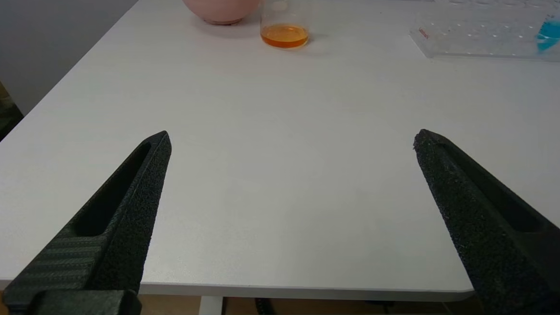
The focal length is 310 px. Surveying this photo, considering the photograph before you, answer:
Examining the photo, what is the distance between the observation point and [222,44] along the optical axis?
450 mm

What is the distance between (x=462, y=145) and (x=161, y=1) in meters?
0.55

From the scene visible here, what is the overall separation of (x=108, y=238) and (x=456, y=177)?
0.323ft

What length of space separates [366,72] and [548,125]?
20.8 cm

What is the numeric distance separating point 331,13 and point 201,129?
14.03 inches

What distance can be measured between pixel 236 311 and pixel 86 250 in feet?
0.53

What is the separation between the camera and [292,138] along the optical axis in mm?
314

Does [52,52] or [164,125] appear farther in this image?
[52,52]

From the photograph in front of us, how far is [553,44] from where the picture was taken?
0.45 meters

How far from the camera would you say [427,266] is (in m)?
0.22

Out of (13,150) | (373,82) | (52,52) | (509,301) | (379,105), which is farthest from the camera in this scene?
(52,52)

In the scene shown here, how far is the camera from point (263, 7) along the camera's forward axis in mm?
436

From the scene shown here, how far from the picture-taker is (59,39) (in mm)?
692

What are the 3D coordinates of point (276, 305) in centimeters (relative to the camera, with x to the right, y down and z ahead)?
(-0.2, 10.0, 21.2)

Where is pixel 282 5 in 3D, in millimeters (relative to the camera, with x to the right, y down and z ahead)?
(4, -208, 419)

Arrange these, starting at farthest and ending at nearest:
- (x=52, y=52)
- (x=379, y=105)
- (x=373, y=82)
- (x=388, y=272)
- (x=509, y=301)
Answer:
(x=52, y=52) > (x=373, y=82) > (x=379, y=105) > (x=388, y=272) > (x=509, y=301)

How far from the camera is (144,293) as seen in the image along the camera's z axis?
214 mm

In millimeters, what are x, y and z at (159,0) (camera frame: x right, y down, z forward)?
(-226, -296, 564)

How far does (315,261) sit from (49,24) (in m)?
0.79

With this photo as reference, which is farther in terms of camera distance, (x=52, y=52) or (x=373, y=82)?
(x=52, y=52)

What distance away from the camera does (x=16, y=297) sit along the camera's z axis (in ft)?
0.19

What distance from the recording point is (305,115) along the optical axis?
0.34 meters
